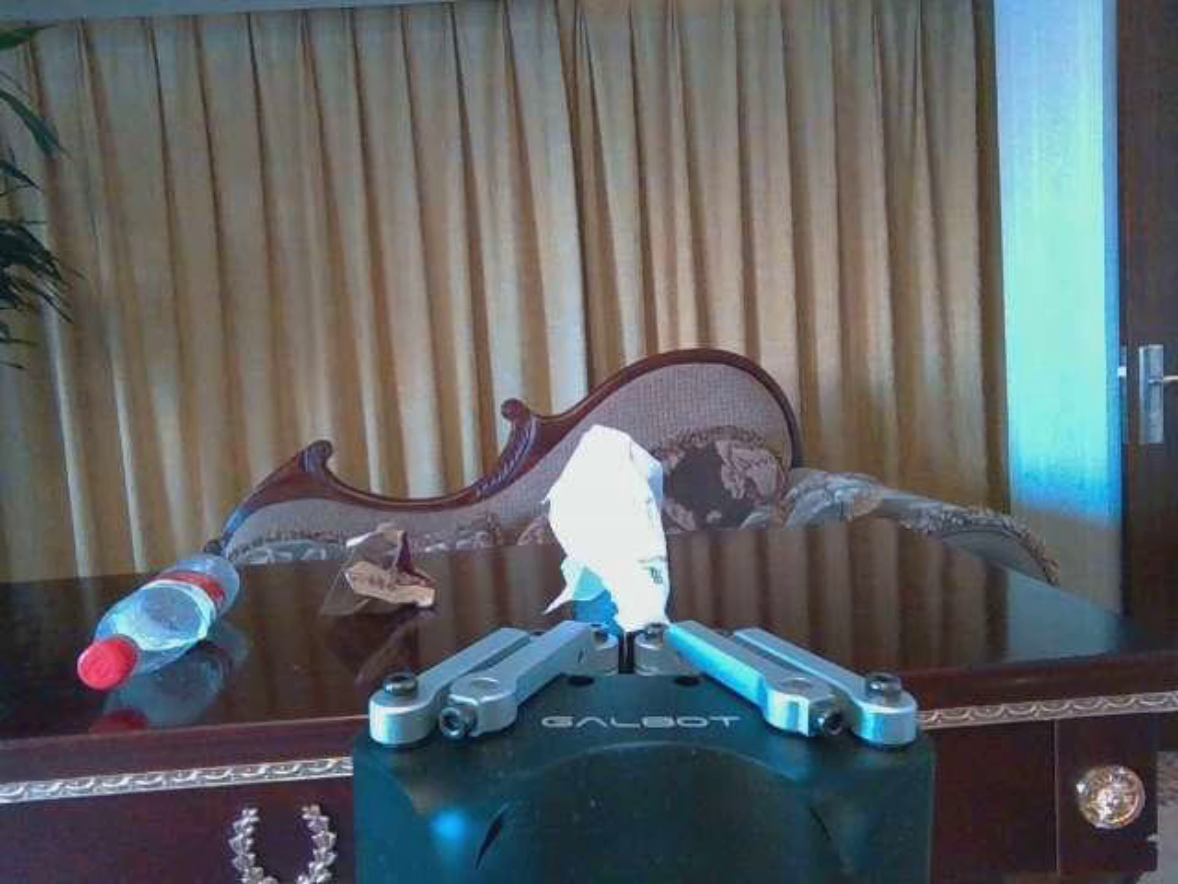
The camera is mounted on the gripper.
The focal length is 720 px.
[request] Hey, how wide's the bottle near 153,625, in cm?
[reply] Roughly 5.9 cm
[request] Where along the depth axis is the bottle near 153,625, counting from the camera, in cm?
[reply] Roughly 53.5 cm
